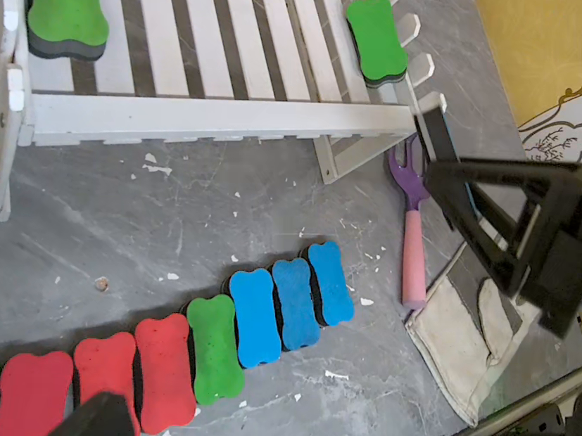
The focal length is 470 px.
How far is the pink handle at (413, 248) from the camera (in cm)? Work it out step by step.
Real size ≈ 10.5 cm
Edges: (413, 210), (413, 310)
Size in the image = 310 − 210 = 100 px
Depth = focal length × real size ÷ size in the image = 470 × 10.5 ÷ 100 = 49.4 cm
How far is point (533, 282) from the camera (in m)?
0.229
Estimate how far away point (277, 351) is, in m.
0.390
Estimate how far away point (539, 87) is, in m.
0.842
